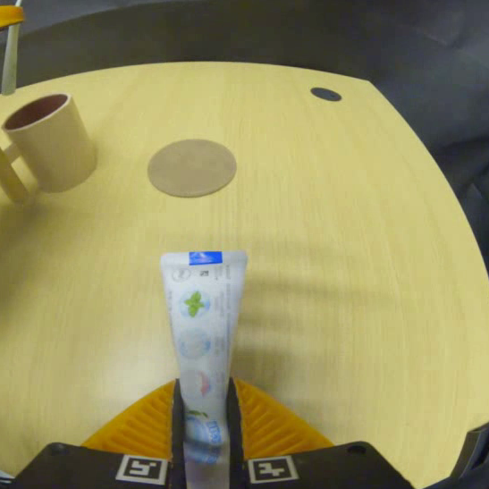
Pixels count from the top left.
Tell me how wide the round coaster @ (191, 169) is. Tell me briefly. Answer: It's about 95 millimetres across.
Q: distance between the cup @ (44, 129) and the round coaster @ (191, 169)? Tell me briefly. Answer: Around 161 millimetres, point to point.
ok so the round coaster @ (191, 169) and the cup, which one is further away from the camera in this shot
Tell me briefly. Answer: The round coaster is farther.
